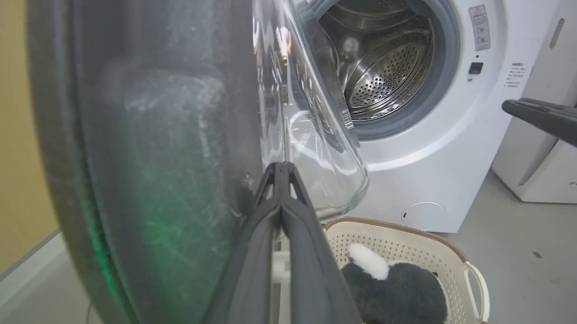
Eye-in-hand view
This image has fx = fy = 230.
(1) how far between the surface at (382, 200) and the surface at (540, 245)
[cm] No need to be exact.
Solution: approx. 49 cm
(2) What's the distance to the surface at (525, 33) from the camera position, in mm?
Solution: approx. 385 mm
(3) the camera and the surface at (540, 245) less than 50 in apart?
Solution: yes
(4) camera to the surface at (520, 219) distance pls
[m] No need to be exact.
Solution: approx. 0.72 m
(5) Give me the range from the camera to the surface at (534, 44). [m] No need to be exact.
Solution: approx. 0.39 m
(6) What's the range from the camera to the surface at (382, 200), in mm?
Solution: approx. 637 mm
